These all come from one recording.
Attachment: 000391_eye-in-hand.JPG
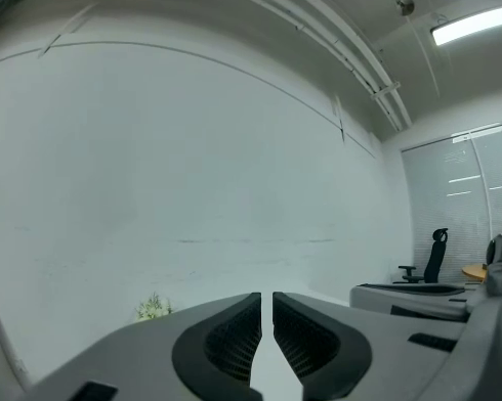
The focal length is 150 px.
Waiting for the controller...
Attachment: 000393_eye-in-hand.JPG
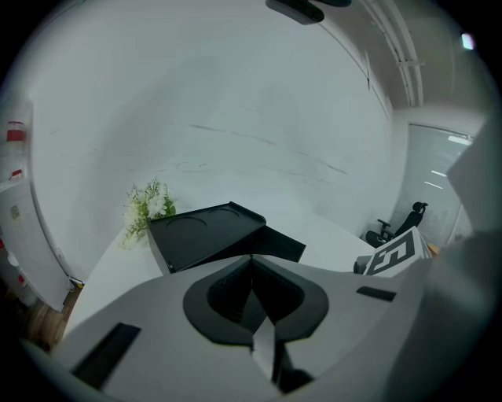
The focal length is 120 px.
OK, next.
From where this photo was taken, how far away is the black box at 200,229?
223 mm
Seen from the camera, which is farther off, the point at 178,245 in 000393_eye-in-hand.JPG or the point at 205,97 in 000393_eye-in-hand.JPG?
The point at 205,97 in 000393_eye-in-hand.JPG
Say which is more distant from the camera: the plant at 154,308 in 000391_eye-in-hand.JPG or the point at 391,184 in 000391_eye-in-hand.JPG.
The point at 391,184 in 000391_eye-in-hand.JPG
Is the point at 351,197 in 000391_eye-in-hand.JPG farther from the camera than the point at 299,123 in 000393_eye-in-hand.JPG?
Yes
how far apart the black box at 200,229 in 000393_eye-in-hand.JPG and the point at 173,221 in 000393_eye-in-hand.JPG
64 mm
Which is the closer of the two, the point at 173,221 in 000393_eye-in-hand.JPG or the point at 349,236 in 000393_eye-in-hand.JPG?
The point at 173,221 in 000393_eye-in-hand.JPG
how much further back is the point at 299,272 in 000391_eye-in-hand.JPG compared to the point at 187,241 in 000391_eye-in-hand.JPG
220 mm
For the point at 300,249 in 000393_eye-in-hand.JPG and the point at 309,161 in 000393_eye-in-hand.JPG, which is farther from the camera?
The point at 309,161 in 000393_eye-in-hand.JPG
